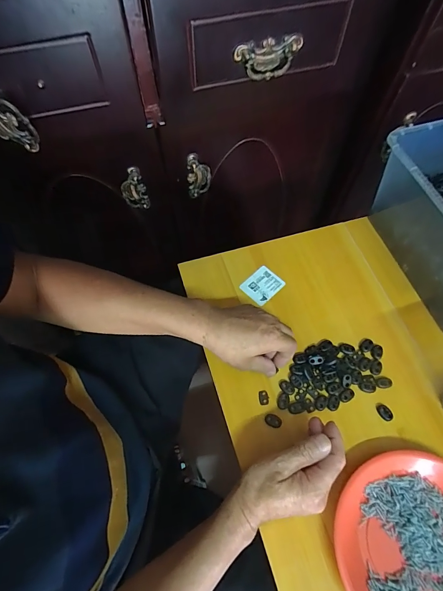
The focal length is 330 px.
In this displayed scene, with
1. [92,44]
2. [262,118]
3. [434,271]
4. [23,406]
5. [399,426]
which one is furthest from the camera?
[262,118]

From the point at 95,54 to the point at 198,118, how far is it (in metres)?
0.159

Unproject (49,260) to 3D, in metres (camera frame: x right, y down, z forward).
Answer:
(-0.202, -0.038, 0.390)

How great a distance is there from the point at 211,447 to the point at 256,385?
54.1 cm

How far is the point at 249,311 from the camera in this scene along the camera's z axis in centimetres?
42.5

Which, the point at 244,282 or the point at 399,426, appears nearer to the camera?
the point at 399,426

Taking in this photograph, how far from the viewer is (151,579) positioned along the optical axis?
297 mm

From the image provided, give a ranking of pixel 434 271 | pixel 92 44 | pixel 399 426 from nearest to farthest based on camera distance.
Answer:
1. pixel 92 44
2. pixel 399 426
3. pixel 434 271

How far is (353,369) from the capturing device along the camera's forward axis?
1.490ft

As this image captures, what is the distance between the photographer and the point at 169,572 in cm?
29.9

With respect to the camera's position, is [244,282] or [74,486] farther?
[244,282]

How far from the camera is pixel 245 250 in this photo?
55.8 cm

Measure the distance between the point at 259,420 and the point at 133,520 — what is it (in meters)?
0.198

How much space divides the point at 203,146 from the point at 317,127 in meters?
0.206

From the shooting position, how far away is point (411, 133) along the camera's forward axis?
495 mm

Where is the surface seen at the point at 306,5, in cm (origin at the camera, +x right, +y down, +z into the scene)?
(9.9, -33.4, 41.6)

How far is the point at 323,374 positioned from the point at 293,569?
9.14 inches

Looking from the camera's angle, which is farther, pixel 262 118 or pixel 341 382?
pixel 262 118

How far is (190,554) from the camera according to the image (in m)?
0.307

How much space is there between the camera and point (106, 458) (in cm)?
34.4

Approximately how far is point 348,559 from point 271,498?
127 millimetres

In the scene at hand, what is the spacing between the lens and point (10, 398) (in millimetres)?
251

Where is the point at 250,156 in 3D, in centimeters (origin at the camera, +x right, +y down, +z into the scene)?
(5.1, -24.3, 61.4)
